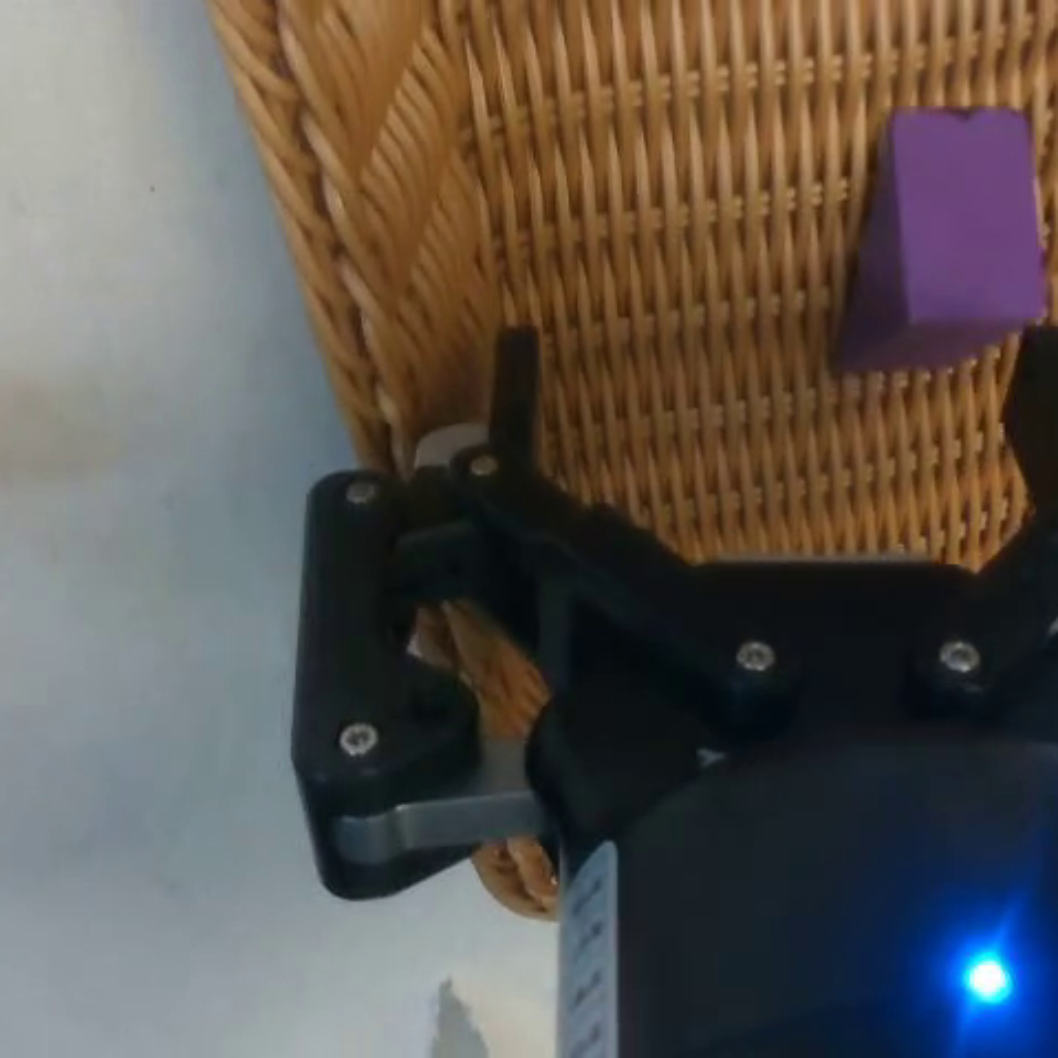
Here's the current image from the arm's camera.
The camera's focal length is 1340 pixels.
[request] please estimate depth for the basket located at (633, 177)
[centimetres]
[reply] 27.2 centimetres
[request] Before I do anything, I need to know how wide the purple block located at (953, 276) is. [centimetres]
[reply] 3.5 centimetres
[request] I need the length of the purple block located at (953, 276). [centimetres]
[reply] 5.3 centimetres
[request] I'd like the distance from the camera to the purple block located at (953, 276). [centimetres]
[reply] 26.8 centimetres
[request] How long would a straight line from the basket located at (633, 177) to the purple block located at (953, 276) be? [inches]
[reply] 2.6 inches
